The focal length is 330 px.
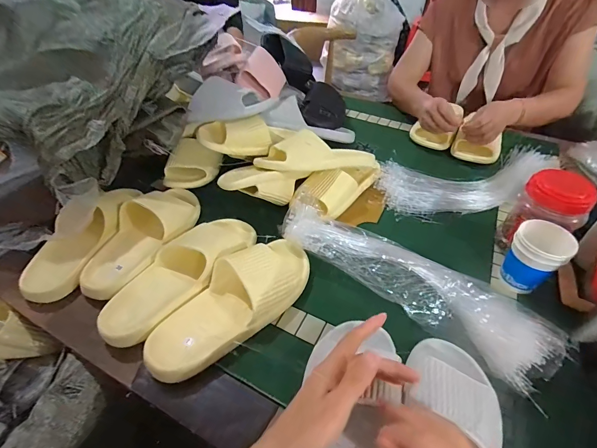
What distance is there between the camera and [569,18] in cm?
83.3

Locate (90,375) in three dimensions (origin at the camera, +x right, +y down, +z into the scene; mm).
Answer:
(-286, 208, 451)

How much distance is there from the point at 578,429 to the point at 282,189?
521 mm

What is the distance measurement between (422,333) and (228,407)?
0.276 metres

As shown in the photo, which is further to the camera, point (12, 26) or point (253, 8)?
point (253, 8)

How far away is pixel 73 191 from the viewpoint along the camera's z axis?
1.797 ft

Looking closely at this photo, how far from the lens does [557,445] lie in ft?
1.209

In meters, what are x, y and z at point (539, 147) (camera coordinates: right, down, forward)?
(0.608, -0.193, 0.827)

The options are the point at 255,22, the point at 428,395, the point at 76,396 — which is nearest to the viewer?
the point at 428,395

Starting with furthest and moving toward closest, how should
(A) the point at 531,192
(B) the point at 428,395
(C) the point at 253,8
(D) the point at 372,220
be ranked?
(C) the point at 253,8 → (D) the point at 372,220 → (A) the point at 531,192 → (B) the point at 428,395

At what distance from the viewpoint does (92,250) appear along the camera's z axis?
53.1 cm

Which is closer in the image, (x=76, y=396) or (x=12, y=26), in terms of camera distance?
(x=76, y=396)

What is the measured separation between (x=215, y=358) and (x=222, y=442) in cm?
9.3

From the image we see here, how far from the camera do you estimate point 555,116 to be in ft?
2.661

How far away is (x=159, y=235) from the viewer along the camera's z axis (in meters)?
0.549

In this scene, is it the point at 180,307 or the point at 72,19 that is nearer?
the point at 180,307

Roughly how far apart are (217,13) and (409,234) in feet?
1.776

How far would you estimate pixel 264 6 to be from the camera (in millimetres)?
1808

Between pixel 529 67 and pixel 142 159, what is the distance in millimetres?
1043

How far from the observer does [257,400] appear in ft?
1.349

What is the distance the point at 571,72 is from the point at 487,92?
0.639 ft

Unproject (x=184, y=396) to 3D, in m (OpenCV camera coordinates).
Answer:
(-0.136, 0.206, 0.393)

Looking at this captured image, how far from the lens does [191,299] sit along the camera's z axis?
0.469m
